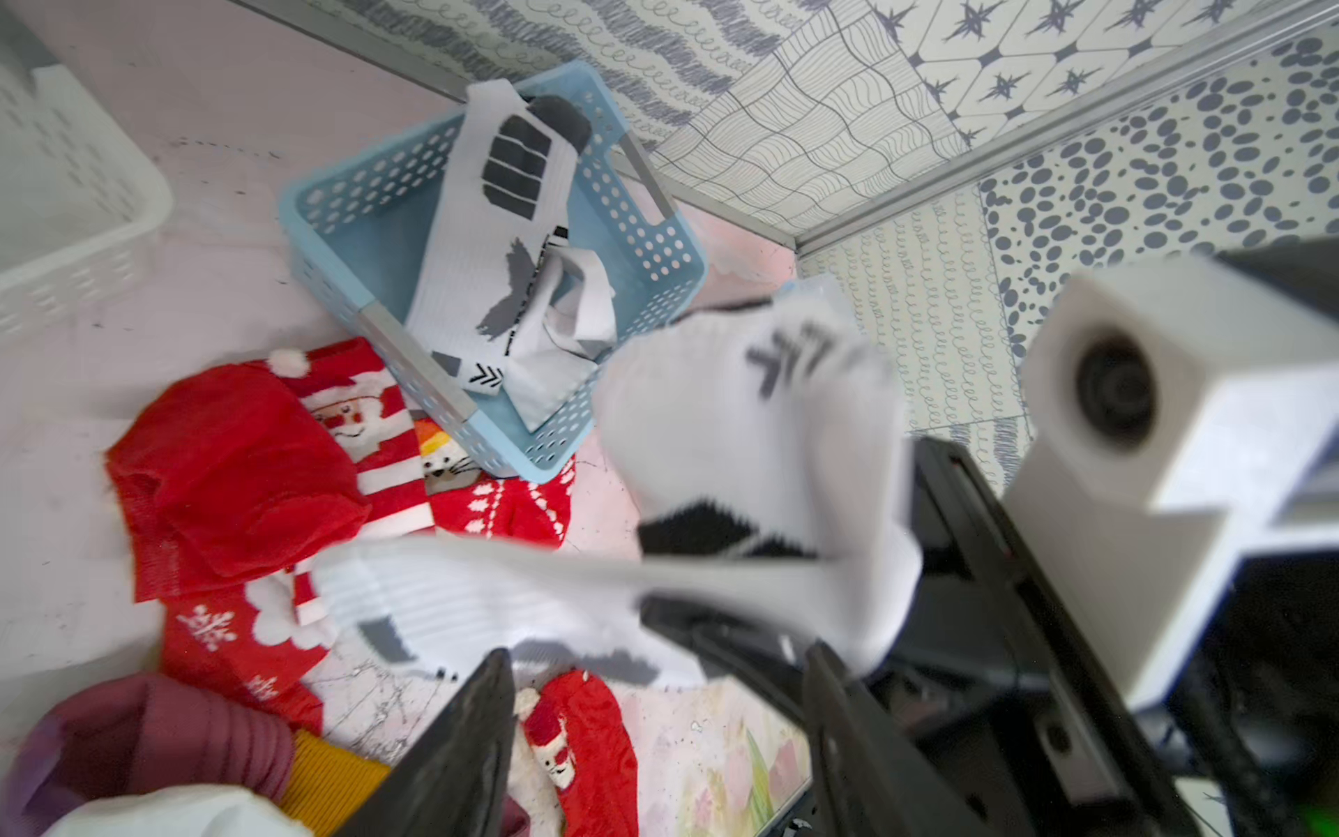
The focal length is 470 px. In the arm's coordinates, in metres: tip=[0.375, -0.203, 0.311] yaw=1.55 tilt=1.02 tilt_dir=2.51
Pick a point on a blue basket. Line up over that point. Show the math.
Blue basket: pixel (356, 216)
Going straight down, the gripper lands at: (514, 638)
Error right in the image ≈ -0.040 m
Error up in the image ≈ 0.230 m
Image right, in the arm's axes = (cos(yaw), sin(yaw)) = (cos(1.55), sin(1.55)) = (0.021, 1.000)
Image up, in the arm's axes = (-sin(yaw), cos(yaw)) = (-1.000, 0.021)
Move = error right * image right + error up * image up = -0.040 * (0.021, 1.000) + 0.230 * (-1.000, 0.021) = (-0.231, -0.035) m
Goal = tip + move = (0.375, -0.203) + (-0.231, -0.035) = (0.144, -0.238) m
Length of the move = sqrt((-0.231)^2 + (-0.035)^2) = 0.234 m
Lined up already (within 0.02 m)? 0.234 >= 0.02, so no
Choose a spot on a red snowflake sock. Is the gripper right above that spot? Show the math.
Red snowflake sock: pixel (579, 739)
Going straight down, the gripper lands at: (514, 638)
Error right in the image ≈ 0.175 m
Error up in the image ≈ -0.106 m
Image right, in the arm's axes = (cos(yaw), sin(yaw)) = (cos(1.55), sin(1.55)) = (0.021, 1.000)
Image up, in the arm's axes = (-sin(yaw), cos(yaw)) = (-1.000, 0.021)
Move = error right * image right + error up * image up = 0.175 * (0.021, 1.000) + (-0.106) * (-1.000, 0.021) = (0.110, 0.173) m
Goal = tip + move = (0.375, -0.203) + (0.110, 0.173) = (0.485, -0.030) m
Length of the move = sqrt(0.110^2 + 0.173^2) = 0.205 m
Lined up (within 0.02 m)? 0.205 >= 0.02, so no
